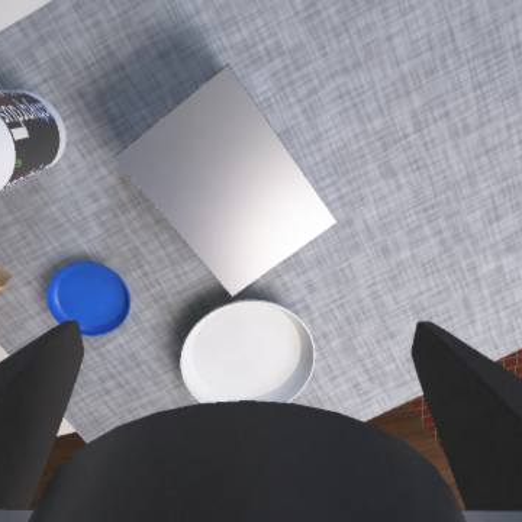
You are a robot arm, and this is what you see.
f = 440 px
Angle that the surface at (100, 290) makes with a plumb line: 90°
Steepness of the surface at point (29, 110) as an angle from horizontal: 90°
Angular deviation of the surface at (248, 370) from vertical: 90°
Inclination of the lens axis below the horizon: 68°
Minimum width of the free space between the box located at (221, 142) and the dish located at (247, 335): 2 cm
